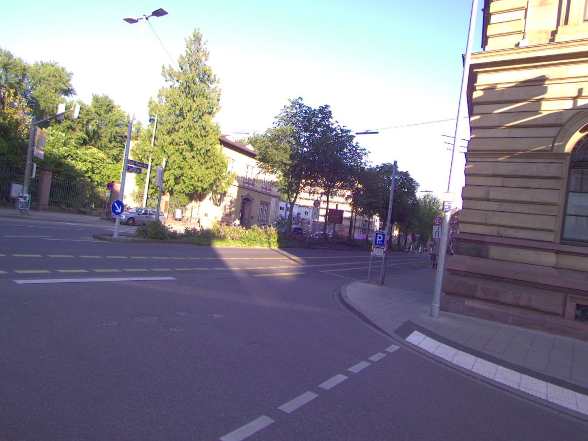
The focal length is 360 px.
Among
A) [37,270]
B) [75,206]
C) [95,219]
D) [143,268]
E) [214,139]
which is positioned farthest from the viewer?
[214,139]

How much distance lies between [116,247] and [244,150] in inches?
1365

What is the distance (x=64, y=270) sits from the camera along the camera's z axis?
7.72 meters

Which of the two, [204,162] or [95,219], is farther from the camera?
[204,162]

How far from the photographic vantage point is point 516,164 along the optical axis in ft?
25.6

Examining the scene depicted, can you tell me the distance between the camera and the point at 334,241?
32860mm

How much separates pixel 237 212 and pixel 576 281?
4303 centimetres

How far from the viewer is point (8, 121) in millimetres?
27906

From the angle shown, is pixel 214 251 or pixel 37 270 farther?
pixel 214 251

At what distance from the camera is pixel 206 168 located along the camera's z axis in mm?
38403

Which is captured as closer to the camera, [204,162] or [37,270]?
[37,270]

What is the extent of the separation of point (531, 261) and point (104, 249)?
11909 mm

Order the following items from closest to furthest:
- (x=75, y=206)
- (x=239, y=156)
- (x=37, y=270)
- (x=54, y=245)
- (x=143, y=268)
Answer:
(x=37, y=270) → (x=143, y=268) → (x=54, y=245) → (x=75, y=206) → (x=239, y=156)

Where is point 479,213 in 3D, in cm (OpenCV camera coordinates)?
(423, -16, 813)

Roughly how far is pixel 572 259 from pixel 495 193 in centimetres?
200

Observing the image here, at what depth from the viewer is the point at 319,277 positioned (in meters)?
12.7

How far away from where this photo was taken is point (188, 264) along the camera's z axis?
11181mm

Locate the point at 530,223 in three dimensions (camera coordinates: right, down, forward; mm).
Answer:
(5061, 53, 7567)

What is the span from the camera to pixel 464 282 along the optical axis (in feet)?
26.4

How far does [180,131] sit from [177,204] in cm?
802

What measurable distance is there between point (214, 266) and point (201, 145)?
1105 inches

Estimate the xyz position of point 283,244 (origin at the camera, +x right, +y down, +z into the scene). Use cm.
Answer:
(-66, 154, 2411)

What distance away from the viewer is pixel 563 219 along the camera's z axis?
25.0 feet
